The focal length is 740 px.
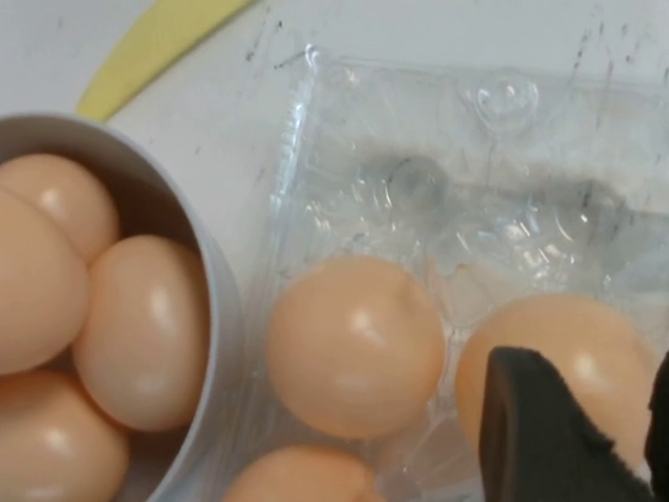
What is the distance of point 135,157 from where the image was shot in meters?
0.190

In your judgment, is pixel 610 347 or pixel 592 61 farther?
pixel 592 61

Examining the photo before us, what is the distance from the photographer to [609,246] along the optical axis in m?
0.195

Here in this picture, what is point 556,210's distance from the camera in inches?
7.81

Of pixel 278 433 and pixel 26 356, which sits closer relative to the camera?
pixel 26 356

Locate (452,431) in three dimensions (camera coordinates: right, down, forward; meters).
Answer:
(0.030, 0.047, 0.194)

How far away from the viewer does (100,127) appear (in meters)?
0.188

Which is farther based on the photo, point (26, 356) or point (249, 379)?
point (249, 379)

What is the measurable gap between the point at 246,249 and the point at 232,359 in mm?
37

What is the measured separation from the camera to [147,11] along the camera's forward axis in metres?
0.249

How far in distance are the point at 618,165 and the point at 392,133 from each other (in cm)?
6.1

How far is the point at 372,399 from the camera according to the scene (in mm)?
168

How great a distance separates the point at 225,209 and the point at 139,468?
79mm

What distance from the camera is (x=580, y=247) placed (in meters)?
0.197

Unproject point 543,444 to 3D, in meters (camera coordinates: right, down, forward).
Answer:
(0.023, 0.021, 0.083)

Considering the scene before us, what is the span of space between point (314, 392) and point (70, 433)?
67 mm

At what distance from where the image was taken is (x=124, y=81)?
0.246 metres

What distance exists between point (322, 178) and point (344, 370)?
70mm

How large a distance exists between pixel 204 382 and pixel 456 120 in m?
0.098

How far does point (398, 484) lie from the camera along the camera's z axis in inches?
7.70

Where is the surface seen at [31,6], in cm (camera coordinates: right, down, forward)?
(-10.8, -8.7, 26.6)
